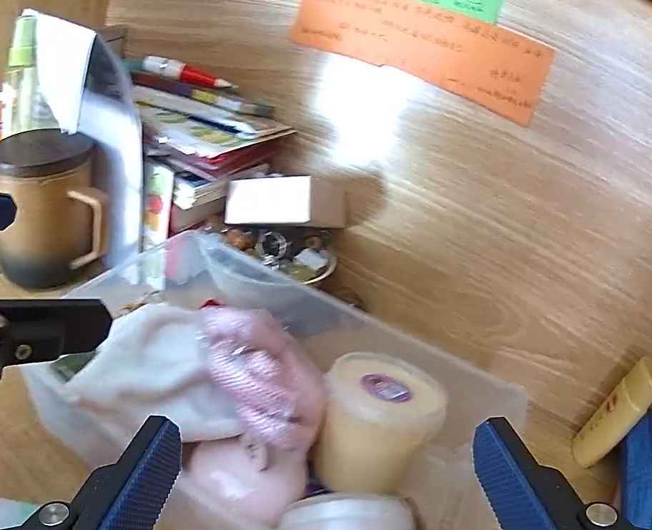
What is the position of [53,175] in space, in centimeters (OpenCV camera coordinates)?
(-19.9, -7.1, 27.7)

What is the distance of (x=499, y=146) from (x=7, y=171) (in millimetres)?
365

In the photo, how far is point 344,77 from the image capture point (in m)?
0.346

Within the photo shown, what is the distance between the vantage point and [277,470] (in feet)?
0.648

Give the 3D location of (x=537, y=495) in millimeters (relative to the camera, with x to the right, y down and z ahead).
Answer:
(44, 46, 74)

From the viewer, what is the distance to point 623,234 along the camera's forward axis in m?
0.282

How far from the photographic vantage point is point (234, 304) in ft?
1.112

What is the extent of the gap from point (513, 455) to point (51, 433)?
25.6 cm

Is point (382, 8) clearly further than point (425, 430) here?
Yes

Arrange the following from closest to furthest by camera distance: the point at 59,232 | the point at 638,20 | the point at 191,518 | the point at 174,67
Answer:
the point at 191,518
the point at 638,20
the point at 59,232
the point at 174,67

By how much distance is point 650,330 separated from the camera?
11.36 inches

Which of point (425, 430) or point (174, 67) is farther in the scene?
point (174, 67)

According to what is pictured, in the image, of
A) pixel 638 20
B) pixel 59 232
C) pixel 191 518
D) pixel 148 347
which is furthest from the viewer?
pixel 59 232

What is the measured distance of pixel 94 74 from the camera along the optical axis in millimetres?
284

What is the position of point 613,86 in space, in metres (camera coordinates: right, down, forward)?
(0.203, -0.133, 0.250)

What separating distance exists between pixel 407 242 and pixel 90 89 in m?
0.292

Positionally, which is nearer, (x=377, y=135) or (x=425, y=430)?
(x=425, y=430)

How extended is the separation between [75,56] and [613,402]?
463 millimetres

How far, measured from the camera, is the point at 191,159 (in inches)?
12.09

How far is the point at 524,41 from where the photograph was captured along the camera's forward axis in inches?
10.62

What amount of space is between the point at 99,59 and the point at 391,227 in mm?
267

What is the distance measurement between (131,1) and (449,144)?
387 millimetres

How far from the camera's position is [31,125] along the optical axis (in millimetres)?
324
